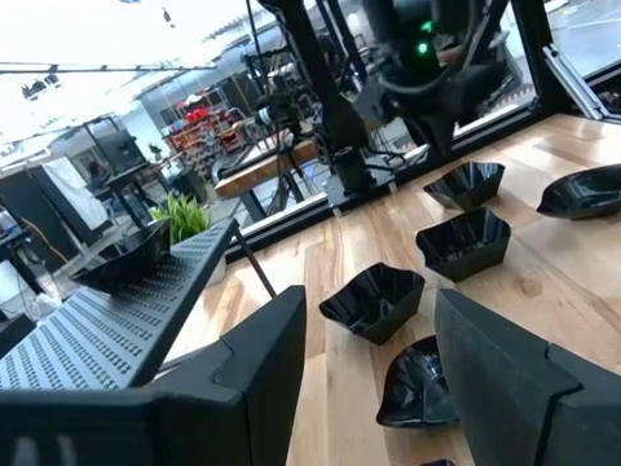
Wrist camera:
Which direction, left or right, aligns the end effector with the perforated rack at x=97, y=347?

Left.

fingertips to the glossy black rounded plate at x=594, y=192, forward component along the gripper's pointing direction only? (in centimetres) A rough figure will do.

31cm.

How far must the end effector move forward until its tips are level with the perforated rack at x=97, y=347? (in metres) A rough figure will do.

0.18m.

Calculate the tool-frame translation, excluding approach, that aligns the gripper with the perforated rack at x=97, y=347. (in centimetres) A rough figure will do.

Left by 20cm, down by 14cm.

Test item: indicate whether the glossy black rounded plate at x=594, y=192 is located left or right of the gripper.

Right.

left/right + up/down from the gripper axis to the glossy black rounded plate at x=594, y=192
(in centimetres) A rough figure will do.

Right by 24cm, down by 5cm.

